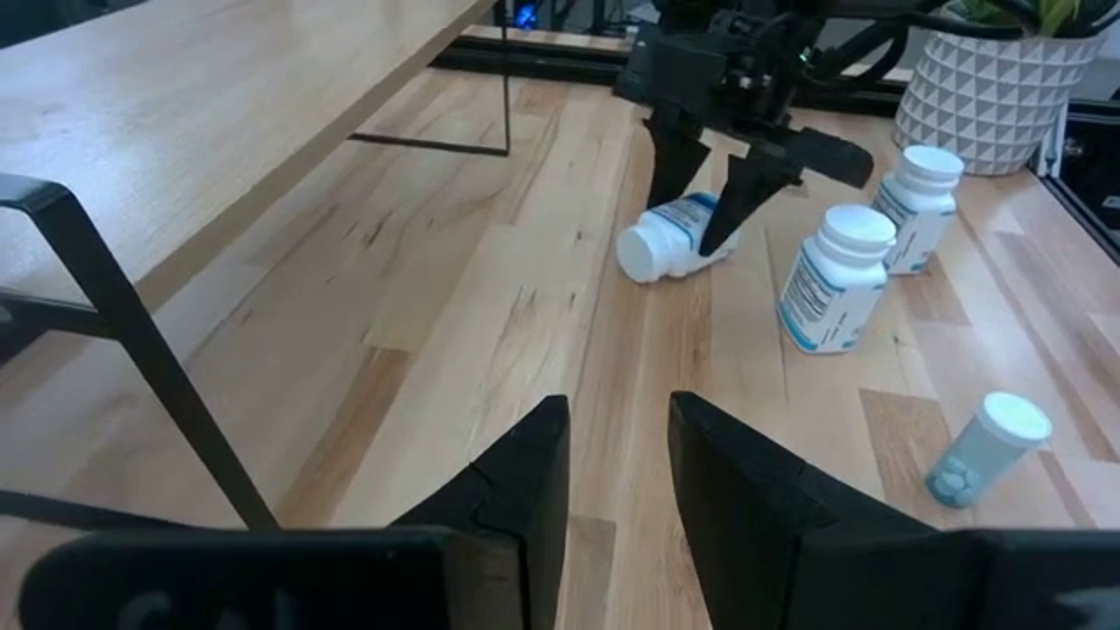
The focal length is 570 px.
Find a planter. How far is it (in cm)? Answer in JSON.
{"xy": [989, 88], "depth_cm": 50.4}
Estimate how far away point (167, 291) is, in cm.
16.9
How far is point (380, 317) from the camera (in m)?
0.371
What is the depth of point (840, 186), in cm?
52.8
